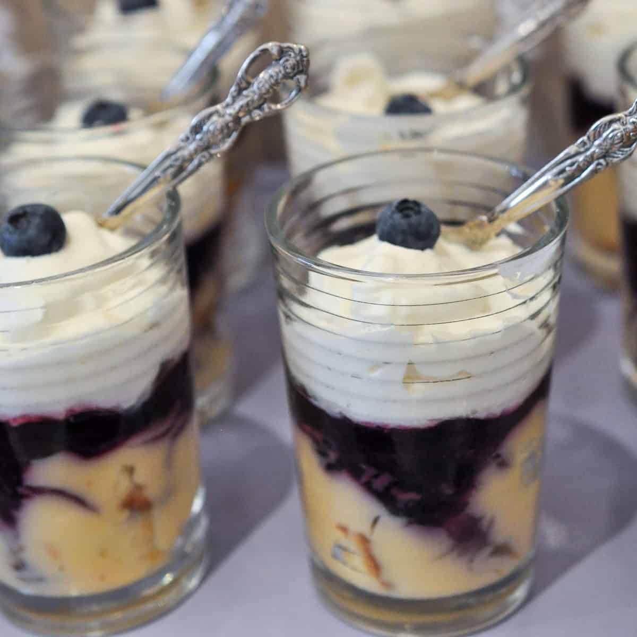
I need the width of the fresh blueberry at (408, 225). 0.5 inches
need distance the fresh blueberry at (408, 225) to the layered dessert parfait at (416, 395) 1.6 inches
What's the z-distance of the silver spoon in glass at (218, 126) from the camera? 13.9 inches
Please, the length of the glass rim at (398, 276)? 2.6 inches
